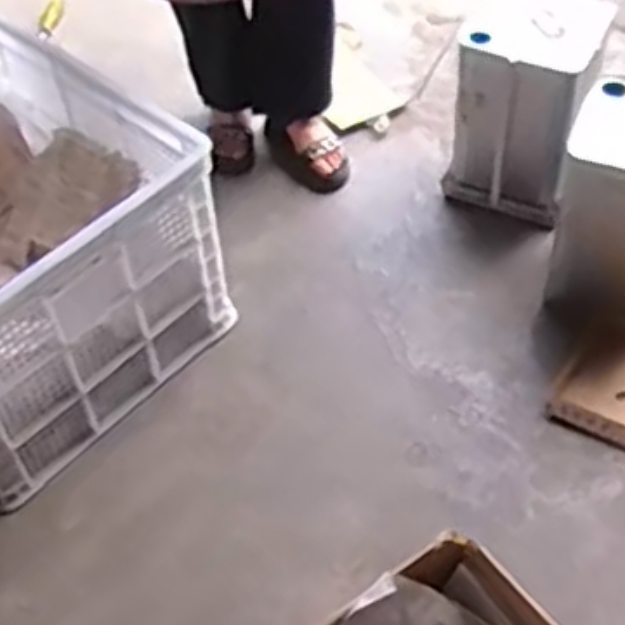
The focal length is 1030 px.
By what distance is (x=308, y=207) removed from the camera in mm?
2138

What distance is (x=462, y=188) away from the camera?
2081 millimetres

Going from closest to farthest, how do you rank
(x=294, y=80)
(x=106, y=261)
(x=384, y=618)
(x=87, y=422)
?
(x=384, y=618), (x=106, y=261), (x=87, y=422), (x=294, y=80)

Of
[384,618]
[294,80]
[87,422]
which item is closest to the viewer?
[384,618]

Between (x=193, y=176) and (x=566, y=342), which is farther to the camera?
(x=566, y=342)

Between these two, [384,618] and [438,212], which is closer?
[384,618]

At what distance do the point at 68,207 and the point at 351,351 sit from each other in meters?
0.55

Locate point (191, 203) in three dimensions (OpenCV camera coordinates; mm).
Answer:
(-186, -167, 1650)

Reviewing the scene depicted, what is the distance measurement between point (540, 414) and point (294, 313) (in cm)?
50.2

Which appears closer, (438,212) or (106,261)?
(106,261)

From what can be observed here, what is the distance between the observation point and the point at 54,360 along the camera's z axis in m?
1.61

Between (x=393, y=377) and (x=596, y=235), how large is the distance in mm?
430

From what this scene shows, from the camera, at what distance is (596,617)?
4.922 ft

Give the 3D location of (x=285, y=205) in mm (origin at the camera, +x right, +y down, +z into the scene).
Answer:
(-53, -215, 2141)

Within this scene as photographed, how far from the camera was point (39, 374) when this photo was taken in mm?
1600

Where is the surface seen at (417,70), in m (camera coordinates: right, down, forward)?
(0.244, -0.555, 2.424)

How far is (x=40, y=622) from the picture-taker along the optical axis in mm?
1587

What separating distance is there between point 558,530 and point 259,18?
3.467ft

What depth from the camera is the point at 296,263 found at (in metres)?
2.03

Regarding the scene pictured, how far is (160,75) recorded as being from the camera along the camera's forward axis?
2.16m

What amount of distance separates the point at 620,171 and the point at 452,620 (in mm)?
765

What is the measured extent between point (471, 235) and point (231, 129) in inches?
21.44

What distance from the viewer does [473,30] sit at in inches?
73.27
